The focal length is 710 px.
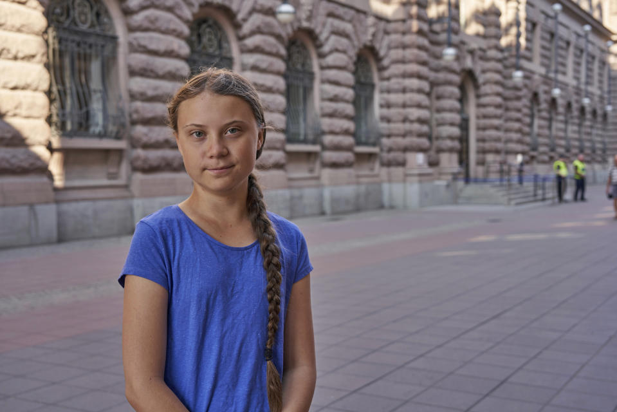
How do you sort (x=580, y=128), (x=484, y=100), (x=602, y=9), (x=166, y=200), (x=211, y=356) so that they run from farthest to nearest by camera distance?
1. (x=602, y=9)
2. (x=580, y=128)
3. (x=484, y=100)
4. (x=166, y=200)
5. (x=211, y=356)

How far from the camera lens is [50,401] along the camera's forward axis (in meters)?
4.54

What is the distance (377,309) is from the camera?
291 inches

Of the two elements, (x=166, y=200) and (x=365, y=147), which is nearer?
(x=166, y=200)

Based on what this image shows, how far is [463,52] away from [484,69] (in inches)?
103

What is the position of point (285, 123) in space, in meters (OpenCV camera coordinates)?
(-0.59, -2.18, 18.70)

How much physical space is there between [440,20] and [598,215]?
8.96 m

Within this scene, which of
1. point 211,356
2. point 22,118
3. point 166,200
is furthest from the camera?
point 166,200

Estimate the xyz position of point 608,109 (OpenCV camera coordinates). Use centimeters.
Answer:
(1947, -625, 4612)

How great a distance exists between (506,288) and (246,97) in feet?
24.2

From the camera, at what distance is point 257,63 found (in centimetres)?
1700

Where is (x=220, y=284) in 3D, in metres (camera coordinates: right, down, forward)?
(-0.21, 0.18, 1.68)

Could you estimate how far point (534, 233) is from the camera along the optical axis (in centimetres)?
1510

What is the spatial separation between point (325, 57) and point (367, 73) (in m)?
2.92

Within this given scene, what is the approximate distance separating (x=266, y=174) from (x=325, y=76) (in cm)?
431

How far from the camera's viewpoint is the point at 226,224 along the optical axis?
5.84 ft

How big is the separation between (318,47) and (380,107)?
12.6 feet

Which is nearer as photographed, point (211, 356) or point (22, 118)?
point (211, 356)

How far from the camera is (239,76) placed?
1811 mm

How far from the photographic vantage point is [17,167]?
38.7 feet

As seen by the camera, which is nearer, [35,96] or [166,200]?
[35,96]

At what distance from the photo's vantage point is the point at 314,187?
1944 cm

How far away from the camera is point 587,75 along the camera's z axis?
40.8m
